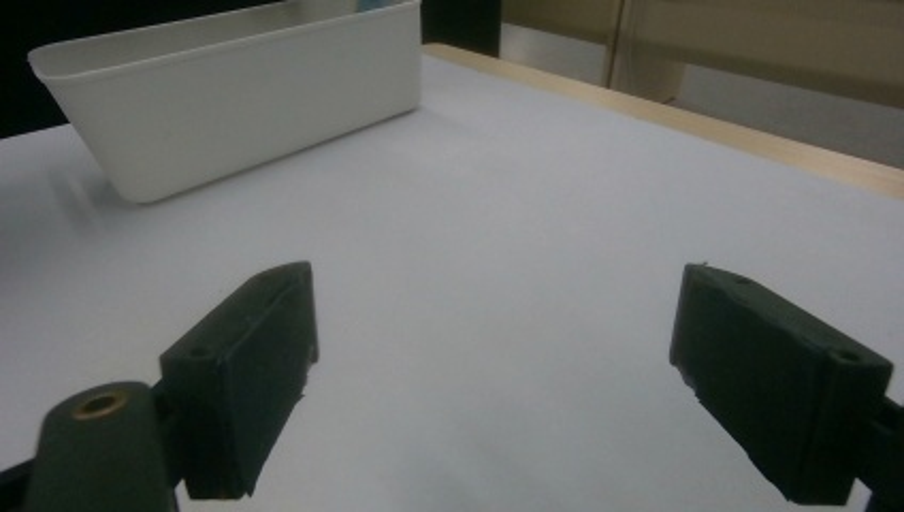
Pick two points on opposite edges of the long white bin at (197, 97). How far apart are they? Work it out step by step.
Real span ≈ 25.9 cm
Edges: (75, 127), (419, 64)
Span in pixels = sqrt((419 - 75)^2 + (127 - 64)^2) = 350 px
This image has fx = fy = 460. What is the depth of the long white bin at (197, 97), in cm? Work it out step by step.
Depth = focal length * real span / span in pixels = 460 * 25.9 / 350 = 34.0 cm
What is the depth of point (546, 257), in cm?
27.5
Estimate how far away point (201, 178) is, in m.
0.349
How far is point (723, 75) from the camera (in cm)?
207.0
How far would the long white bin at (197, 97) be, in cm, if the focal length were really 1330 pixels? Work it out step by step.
Depth = focal length * real span / span in pixels = 1330 * 25.9 / 350 = 98.4 cm
